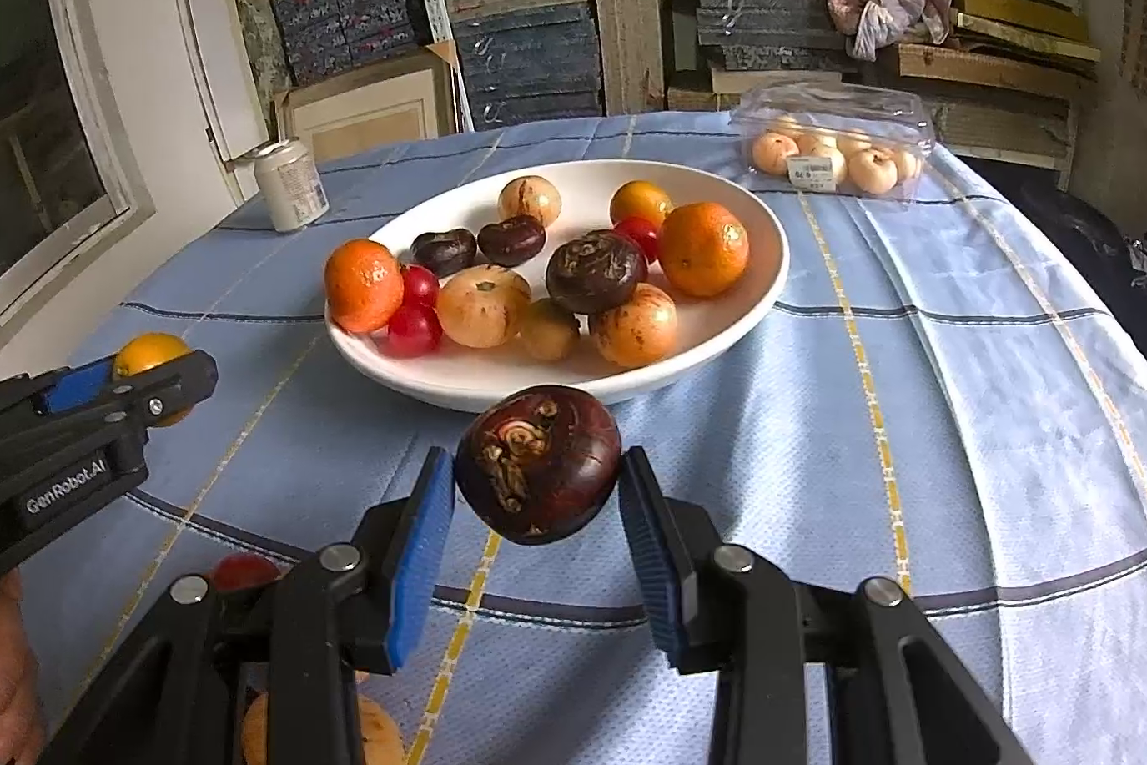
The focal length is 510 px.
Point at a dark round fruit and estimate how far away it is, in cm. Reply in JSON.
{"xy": [540, 461], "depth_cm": 11.4}
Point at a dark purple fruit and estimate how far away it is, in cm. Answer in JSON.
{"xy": [451, 250], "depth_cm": 31.5}
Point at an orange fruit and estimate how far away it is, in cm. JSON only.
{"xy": [701, 243], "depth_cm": 23.6}
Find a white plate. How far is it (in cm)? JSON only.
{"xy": [451, 390], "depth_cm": 19.2}
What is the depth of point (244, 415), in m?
0.261
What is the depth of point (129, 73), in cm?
95.1
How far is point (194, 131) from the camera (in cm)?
120.6
